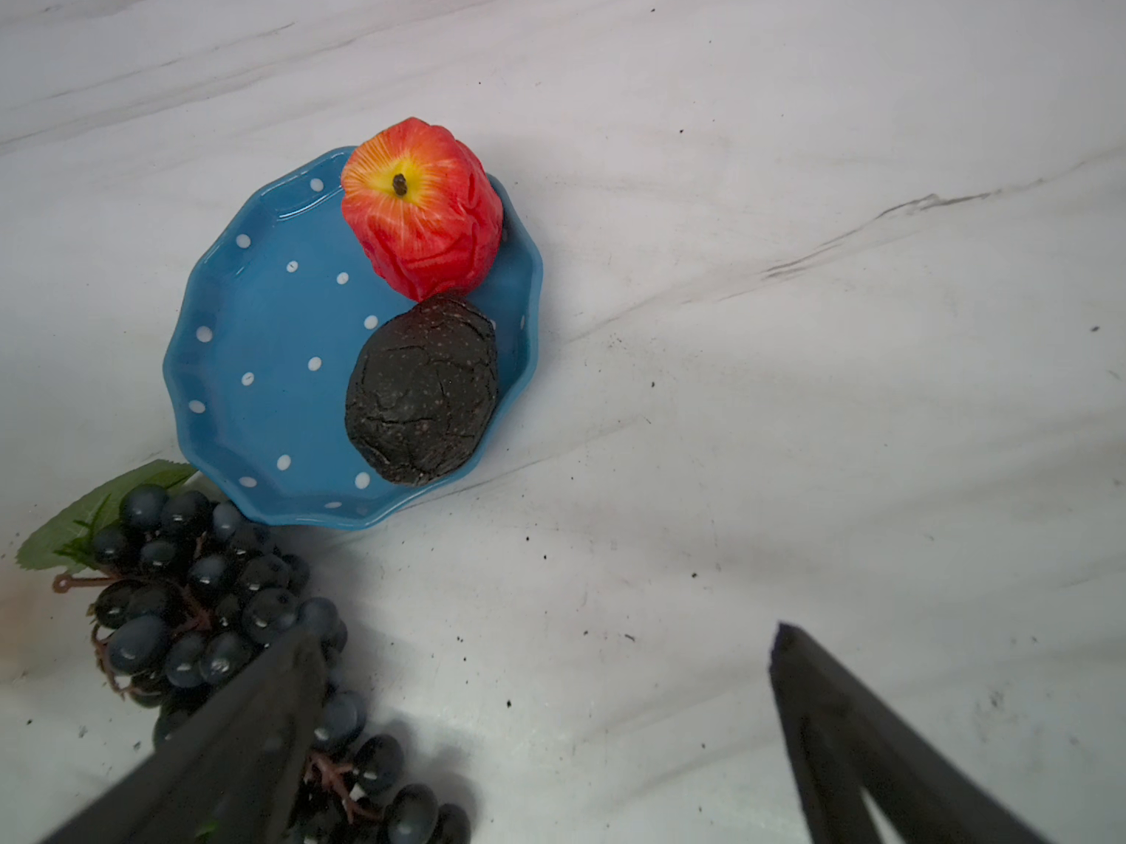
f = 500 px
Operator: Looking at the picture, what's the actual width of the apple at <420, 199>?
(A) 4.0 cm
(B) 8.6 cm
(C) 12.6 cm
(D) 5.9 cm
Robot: (D)
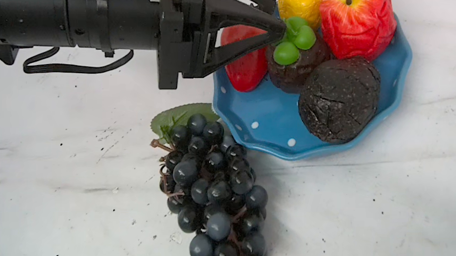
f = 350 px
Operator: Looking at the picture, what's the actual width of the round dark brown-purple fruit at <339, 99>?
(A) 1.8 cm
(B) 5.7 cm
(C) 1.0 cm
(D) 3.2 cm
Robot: (B)
